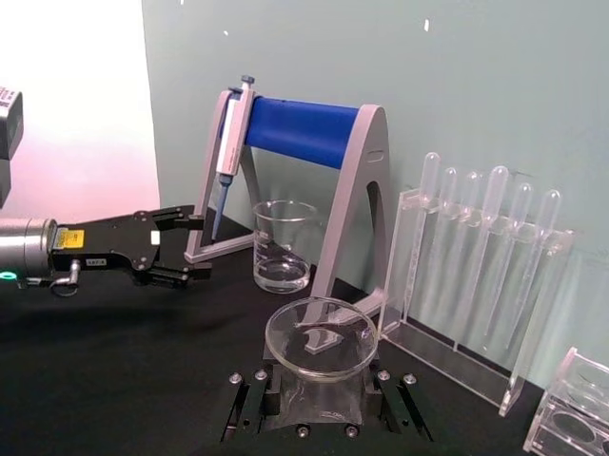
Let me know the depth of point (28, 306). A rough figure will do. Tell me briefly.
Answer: Somewhere near 48 centimeters.
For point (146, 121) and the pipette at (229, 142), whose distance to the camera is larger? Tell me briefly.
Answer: Point (146, 121), by depth.
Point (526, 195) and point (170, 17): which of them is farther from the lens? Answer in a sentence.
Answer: I think point (170, 17).
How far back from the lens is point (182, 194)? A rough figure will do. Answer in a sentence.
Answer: The depth is 99 centimeters.
